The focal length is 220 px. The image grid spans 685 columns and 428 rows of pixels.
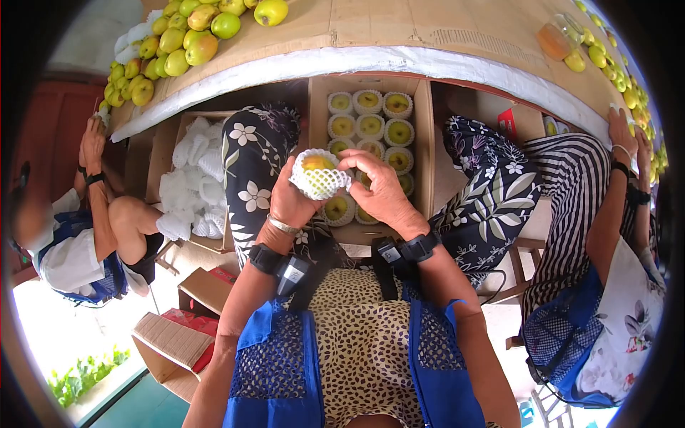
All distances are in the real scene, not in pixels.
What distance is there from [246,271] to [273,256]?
0.046 m

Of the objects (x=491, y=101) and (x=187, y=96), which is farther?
(x=491, y=101)

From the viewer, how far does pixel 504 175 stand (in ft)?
0.915

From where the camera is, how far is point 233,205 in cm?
31.7

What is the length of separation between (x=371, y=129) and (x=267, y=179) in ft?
1.159

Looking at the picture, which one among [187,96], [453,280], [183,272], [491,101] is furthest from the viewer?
[183,272]

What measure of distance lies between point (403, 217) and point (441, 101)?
0.482 metres

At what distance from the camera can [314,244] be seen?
0.400 meters

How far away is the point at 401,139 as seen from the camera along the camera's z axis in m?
0.548

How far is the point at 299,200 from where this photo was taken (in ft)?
1.093

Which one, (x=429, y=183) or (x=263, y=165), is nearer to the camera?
(x=263, y=165)

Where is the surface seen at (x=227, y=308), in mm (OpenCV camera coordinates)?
(-169, 131, 278)

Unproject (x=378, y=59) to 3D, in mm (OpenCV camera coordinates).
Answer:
(55, -234, 248)

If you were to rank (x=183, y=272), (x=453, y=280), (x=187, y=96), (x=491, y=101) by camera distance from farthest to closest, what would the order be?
(x=183, y=272)
(x=491, y=101)
(x=187, y=96)
(x=453, y=280)

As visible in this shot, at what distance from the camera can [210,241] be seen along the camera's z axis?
577mm

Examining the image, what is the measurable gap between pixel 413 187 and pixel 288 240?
42.7 cm

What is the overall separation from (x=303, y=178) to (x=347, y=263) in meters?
0.184

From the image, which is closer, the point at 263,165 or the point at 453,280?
the point at 453,280

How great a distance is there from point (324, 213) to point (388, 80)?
1.256ft

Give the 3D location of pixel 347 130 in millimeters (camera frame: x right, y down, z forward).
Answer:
(20, -252, 568)

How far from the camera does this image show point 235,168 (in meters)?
0.299

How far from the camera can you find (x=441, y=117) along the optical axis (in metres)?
0.547

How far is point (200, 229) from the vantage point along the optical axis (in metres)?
0.566
